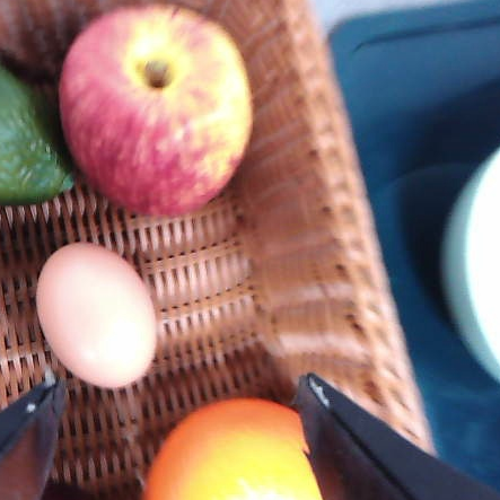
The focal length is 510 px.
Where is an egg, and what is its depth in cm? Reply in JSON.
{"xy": [95, 307], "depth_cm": 18.9}
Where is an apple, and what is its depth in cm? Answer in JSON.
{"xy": [155, 99], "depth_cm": 16.6}
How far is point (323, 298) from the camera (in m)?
0.20
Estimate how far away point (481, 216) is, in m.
0.20
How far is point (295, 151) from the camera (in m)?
0.20
